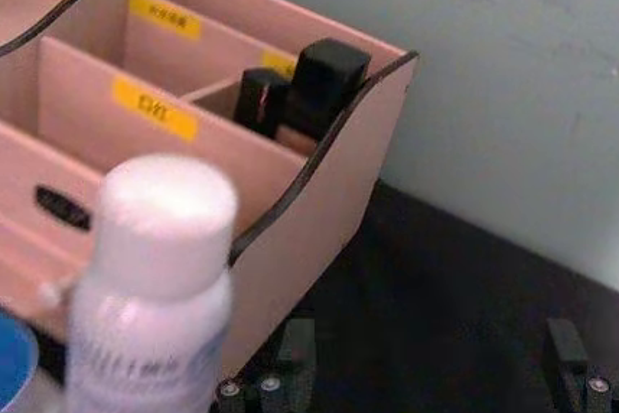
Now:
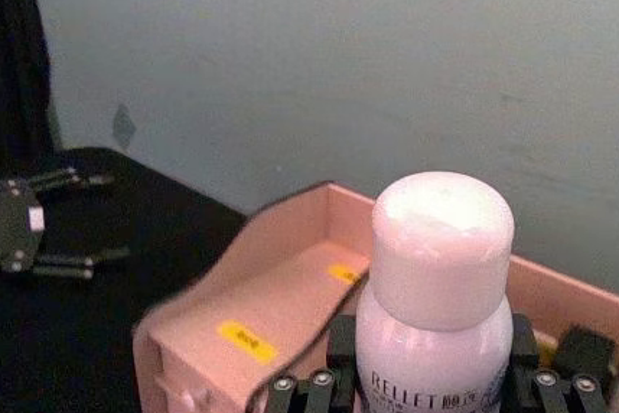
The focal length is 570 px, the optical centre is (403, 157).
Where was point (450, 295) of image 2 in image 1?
moved
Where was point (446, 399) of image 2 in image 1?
moved
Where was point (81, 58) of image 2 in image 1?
out of view
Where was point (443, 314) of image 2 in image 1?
moved
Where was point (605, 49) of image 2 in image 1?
out of view
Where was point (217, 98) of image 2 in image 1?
out of view
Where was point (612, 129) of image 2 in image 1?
out of view
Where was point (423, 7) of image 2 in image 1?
out of view
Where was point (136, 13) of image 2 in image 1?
out of view
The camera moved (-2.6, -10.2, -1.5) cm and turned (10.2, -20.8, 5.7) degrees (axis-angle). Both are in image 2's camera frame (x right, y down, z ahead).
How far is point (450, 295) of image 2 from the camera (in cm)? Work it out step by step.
Same point in image 1: it moved, so can't triangulate
Estimated depth: about 12.0 cm
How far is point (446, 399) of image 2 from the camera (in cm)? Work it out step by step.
Same point in image 1: it moved, so can't triangulate
Estimated depth: about 13.0 cm
